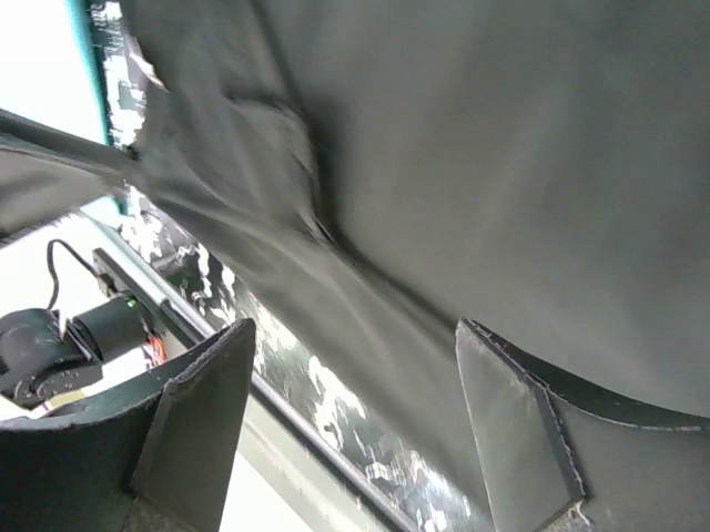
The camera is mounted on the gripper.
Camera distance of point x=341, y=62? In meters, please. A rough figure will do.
Estimated at 0.21 meters.
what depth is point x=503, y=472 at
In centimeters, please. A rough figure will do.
I'd estimate 10 centimeters.
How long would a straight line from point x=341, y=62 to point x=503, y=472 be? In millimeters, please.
About 188 millimeters, straight-line.
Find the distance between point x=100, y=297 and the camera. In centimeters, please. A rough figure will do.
57 centimeters.
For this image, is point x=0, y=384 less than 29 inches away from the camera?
yes
